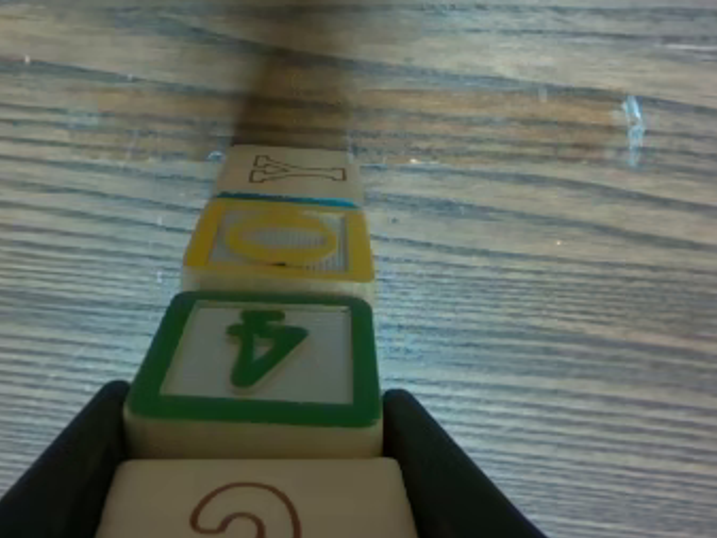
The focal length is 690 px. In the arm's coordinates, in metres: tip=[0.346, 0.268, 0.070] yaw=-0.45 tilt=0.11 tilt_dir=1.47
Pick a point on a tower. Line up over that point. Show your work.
Tower: pixel (279, 243)
Where the gripper would land: (292, 214)
Gap right in the image ≈ -0.001 m
Gap up in the image ≈ 0.015 m, ignoring height (the point only appears below the landing spot because of the viewpoint)
Image right, in the arm's axes = (cos(yaw), sin(yaw)) = (cos(-0.45), sin(-0.45)) = (0.900, -0.435)
Image up, in the arm's axes = (-sin(yaw), cos(yaw)) = (0.435, 0.900)
Move = gap right × image right + gap up × image up = -0.001 × (0.900, -0.435) + 0.015 × (0.435, 0.900) = (0.006, 0.014) m
New position = tip + move = (0.346, 0.268) + (0.006, 0.014) = (0.352, 0.282) m
Length of the move = √(0.006² + 0.014²) = 0.015 m
Lined up before the move (within 0.02 m)? 0.015 < 0.02, so yes
